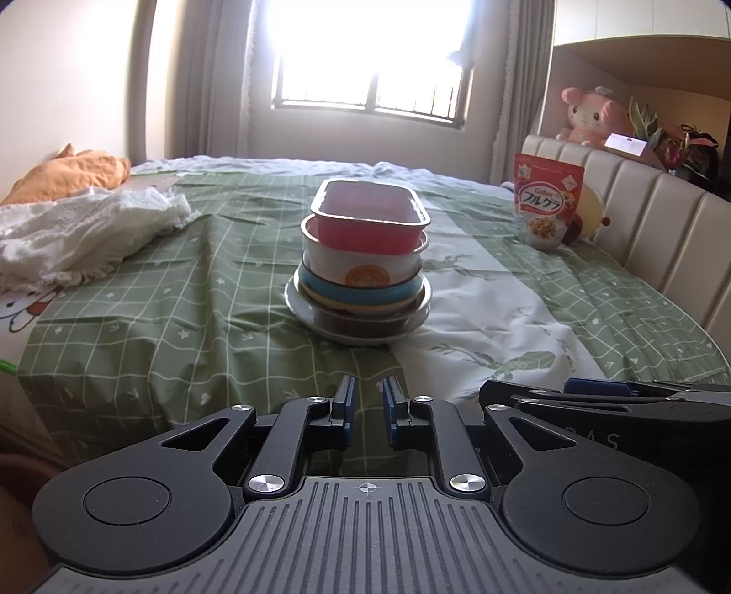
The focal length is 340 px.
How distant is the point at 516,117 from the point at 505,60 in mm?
481

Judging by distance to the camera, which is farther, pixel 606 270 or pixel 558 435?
pixel 606 270

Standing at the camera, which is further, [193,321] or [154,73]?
[154,73]

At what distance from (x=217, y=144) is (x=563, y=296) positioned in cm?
236.3

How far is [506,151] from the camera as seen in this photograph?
219.4cm

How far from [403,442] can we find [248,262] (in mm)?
503

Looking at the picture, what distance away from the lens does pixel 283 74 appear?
2.05 meters

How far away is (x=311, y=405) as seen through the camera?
0.325ft

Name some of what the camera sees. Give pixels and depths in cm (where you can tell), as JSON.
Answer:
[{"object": "crumpled white cloth", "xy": [82, 228], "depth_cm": 45.5}, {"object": "white bowl", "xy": [360, 260], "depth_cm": 34.7}, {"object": "red tray", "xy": [365, 233], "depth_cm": 32.6}, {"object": "orange cloth", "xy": [68, 176]}, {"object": "blue bowl", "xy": [360, 290], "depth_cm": 36.2}, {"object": "bed", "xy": [136, 320], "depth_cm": 36.4}]

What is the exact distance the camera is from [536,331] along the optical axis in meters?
0.46

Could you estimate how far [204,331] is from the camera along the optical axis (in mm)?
376

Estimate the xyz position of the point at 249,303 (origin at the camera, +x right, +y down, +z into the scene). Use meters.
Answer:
(-0.158, 0.002, 0.446)

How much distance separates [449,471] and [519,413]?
0.04 metres

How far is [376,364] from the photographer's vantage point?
14.52 inches

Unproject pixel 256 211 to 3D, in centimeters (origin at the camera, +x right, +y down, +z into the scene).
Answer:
(-26.1, -21.6, 77.3)

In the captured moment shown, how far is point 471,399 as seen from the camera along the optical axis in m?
0.33

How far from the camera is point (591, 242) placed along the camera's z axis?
3.306ft

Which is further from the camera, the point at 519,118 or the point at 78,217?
the point at 519,118
